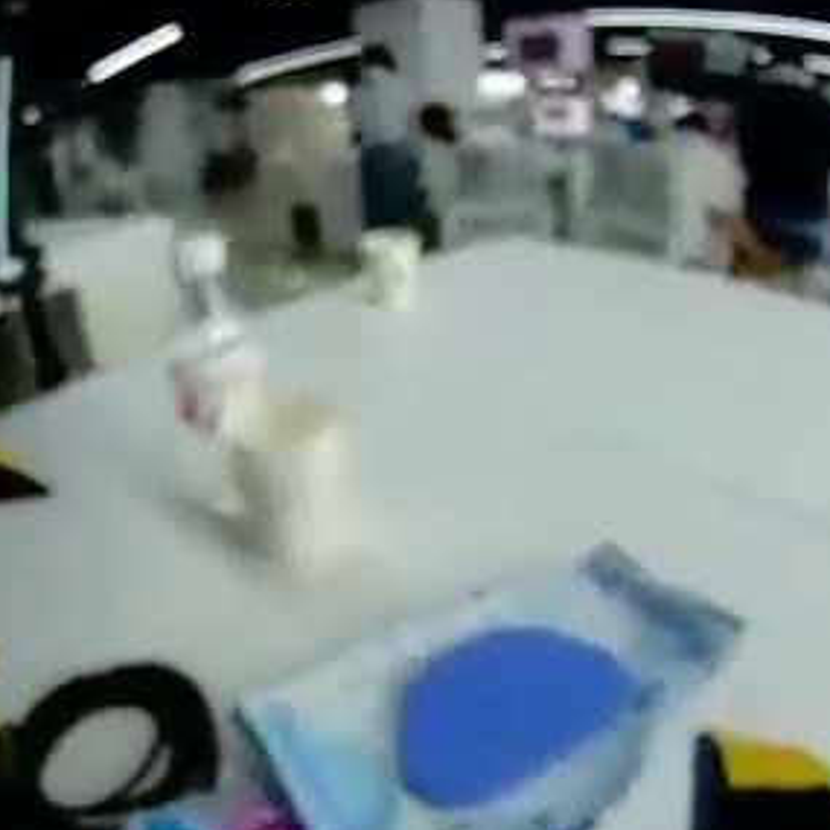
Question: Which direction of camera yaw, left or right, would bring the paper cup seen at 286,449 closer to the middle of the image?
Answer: Left

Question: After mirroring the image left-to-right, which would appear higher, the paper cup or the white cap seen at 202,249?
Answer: The white cap

